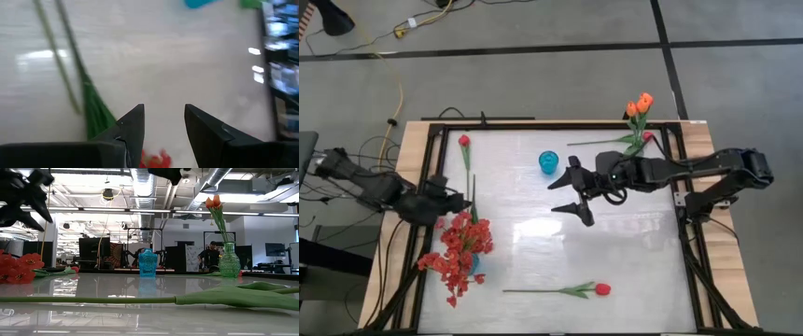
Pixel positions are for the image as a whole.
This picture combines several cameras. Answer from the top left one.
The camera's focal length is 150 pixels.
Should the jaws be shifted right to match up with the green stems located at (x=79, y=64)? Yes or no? No
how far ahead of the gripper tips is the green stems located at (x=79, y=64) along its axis About 9.6 cm
